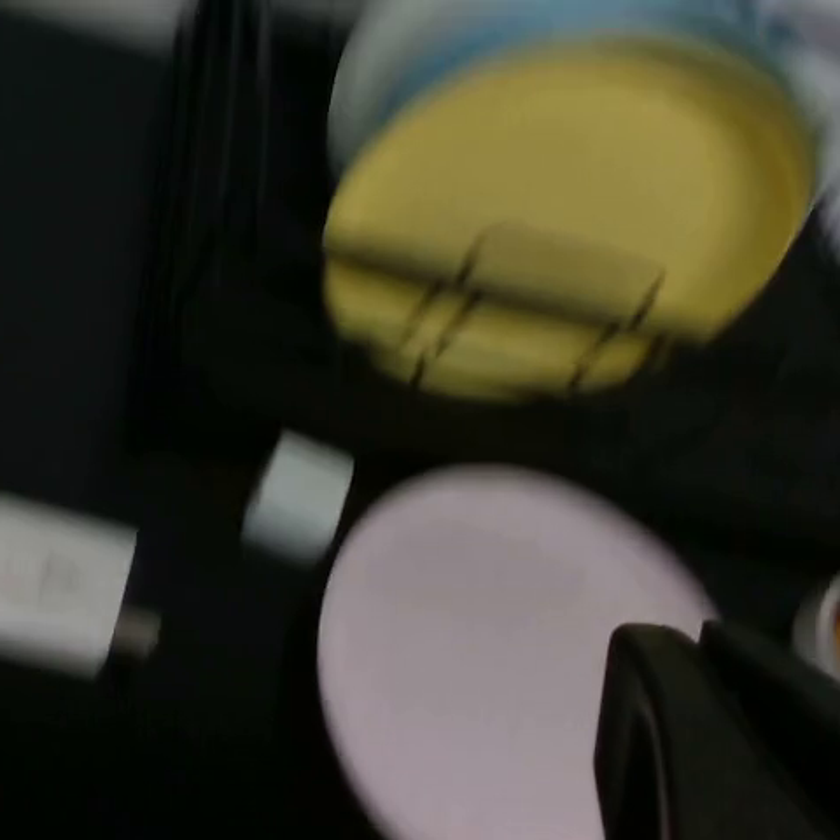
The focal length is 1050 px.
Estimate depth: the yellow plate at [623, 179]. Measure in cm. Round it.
44 cm
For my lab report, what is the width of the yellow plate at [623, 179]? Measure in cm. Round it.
20 cm
